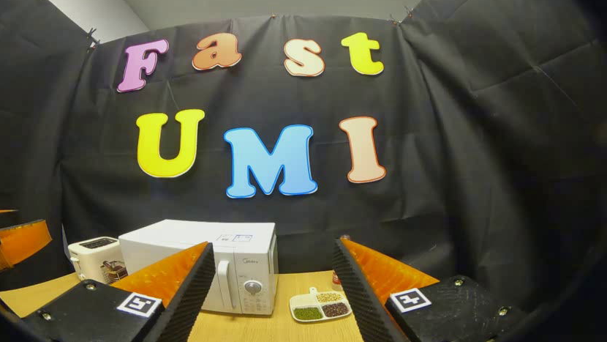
Prompt: Which object has the greater depth, the white microwave oven at (221, 261) or the spot at (140, 190)?
Response: spot at (140, 190)

Prompt: I'm checking: the spot at (301, 86) further than 400 millimetres from the camera? Return a boolean.
Response: True

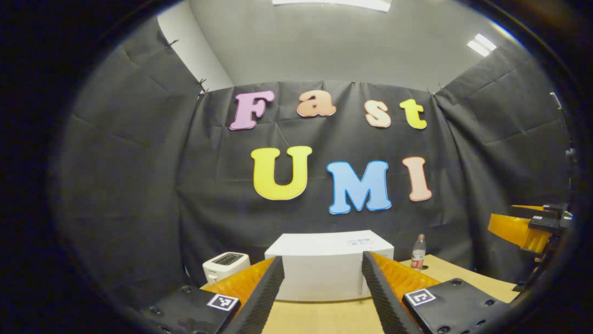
Prompt: Which object has the greater depth, the microwave at (325, 269) or the spot at (193, 167)?
Response: spot at (193, 167)

Prompt: I'm checking: the spot at (379, 142) further than 500 millimetres from the camera? Return a boolean.
Response: True

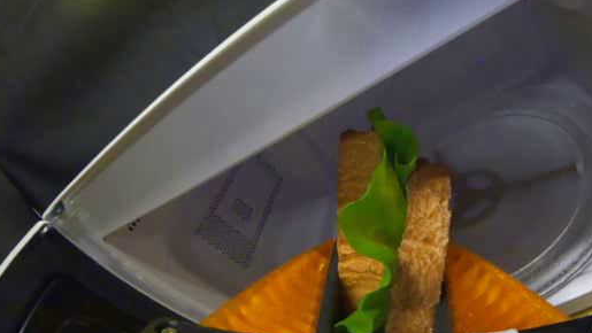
Prompt: Which object has the greater depth, the spot at (106, 234) or the spot at (189, 29)?
Response: spot at (189, 29)

Prompt: I'm checking: the spot at (174, 254) further than 300 millimetres from the camera? Return a boolean.
Response: False

